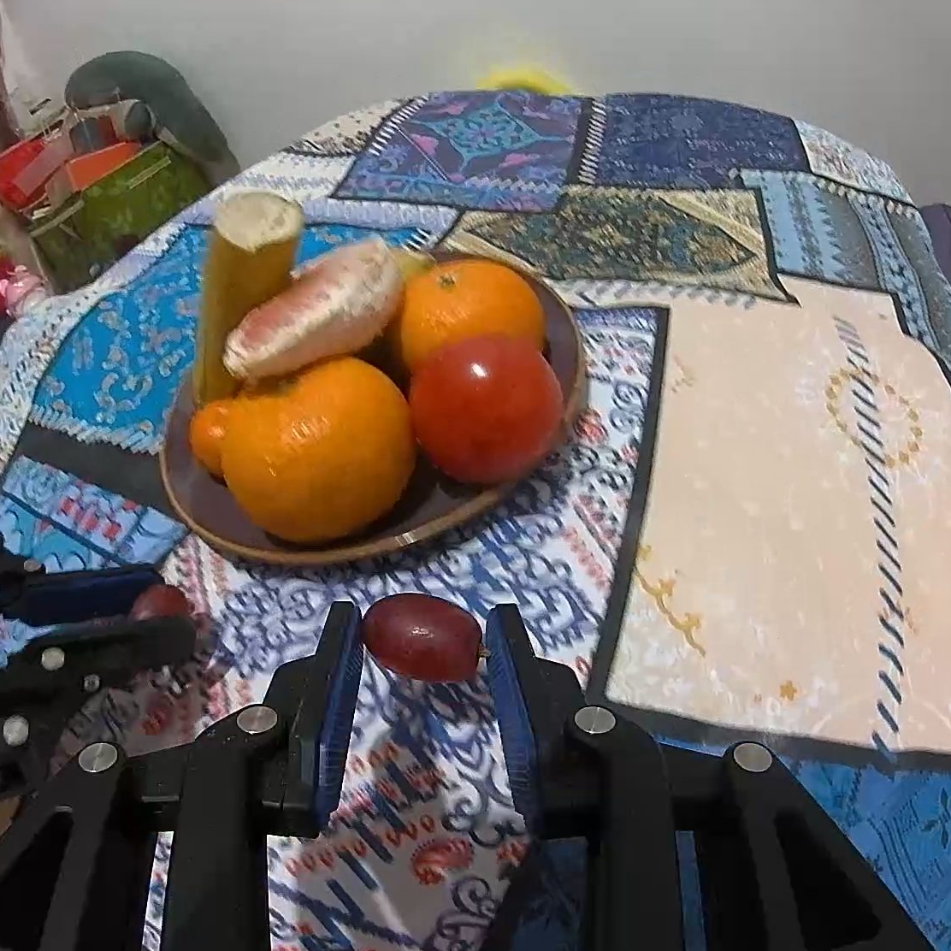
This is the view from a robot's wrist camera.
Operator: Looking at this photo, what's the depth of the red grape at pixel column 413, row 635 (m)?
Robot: Looking through the camera, the red grape at pixel column 413, row 635 is about 0.115m away.
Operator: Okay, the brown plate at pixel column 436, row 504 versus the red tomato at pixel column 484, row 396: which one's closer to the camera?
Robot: Checking the brown plate at pixel column 436, row 504 against the red tomato at pixel column 484, row 396, the one with less depth is the red tomato.
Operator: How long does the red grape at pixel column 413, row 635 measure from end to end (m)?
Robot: Along its longest axis, the red grape at pixel column 413, row 635 measures 0.027m.
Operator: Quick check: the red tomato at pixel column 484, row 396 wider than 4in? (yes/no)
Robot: No
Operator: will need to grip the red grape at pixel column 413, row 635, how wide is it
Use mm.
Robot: To grasp the red grape at pixel column 413, row 635, the gripper must open about 19mm.
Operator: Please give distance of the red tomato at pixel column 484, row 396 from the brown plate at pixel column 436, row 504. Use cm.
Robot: As the crow flies, the red tomato at pixel column 484, row 396 to the brown plate at pixel column 436, row 504 is 4.3cm.
